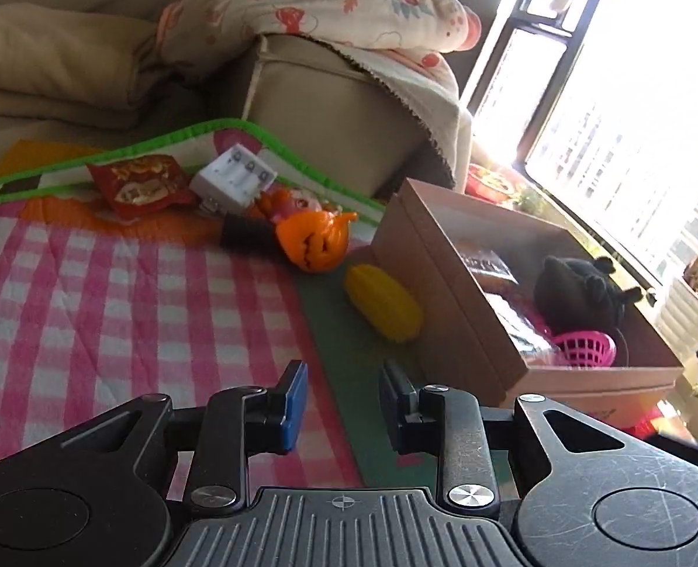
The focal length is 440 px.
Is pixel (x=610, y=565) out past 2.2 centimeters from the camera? Yes
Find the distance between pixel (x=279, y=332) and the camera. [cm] 24.5
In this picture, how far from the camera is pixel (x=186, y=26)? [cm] 40.3
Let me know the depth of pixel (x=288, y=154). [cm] 40.2
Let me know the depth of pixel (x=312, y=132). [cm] 39.9
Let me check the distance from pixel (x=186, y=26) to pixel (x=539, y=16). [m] 2.794
